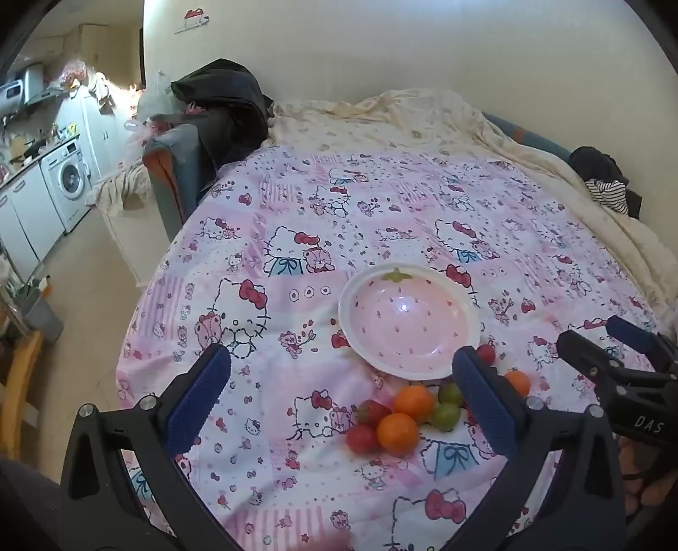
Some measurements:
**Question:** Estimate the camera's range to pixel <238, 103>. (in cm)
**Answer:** 89.5 cm from the camera.

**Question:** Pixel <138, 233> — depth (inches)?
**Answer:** That's 26.6 in.

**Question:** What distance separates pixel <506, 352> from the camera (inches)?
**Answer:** I'd estimate 11.6 in.

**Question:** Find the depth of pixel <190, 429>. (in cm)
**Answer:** Estimated at 6.4 cm.

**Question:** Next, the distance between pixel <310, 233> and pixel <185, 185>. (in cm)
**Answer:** Roughly 28.8 cm in a straight line.

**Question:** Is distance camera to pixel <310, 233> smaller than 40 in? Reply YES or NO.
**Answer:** YES

